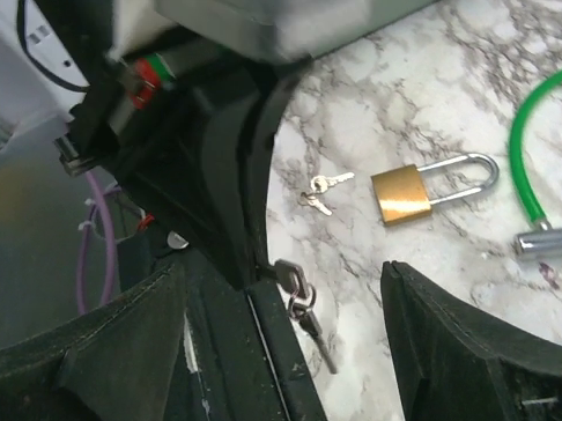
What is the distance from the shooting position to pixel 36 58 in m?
0.400

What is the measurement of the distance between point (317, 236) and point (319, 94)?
0.200 m

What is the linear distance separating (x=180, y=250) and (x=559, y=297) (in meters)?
0.356

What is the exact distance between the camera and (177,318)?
13.6 cm

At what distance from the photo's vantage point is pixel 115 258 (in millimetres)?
511

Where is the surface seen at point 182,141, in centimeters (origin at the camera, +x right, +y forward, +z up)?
(-3.5, 16.4, 2.5)

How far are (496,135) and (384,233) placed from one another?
151 mm

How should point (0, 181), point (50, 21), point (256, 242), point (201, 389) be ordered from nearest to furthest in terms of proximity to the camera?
point (50, 21)
point (256, 242)
point (201, 389)
point (0, 181)

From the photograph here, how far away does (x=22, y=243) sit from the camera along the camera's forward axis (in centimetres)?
57.7

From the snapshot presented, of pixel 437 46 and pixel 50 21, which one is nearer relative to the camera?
pixel 50 21

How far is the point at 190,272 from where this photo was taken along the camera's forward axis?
471 millimetres

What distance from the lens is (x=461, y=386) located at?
0.073 metres

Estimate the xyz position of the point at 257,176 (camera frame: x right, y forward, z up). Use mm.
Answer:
(-10, 194, 14)

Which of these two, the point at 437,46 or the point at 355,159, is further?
the point at 437,46

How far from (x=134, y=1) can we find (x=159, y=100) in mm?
26

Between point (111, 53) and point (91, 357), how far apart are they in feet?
0.303

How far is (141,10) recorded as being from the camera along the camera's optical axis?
12.3 cm

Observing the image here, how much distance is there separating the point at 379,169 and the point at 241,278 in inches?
11.10

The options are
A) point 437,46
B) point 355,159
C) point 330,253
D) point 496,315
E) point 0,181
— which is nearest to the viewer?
point 496,315

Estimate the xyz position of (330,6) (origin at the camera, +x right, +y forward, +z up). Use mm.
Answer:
(11, 98, 44)

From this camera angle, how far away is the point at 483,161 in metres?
0.420

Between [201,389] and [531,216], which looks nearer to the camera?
[531,216]

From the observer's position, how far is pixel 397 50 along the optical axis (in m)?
0.551
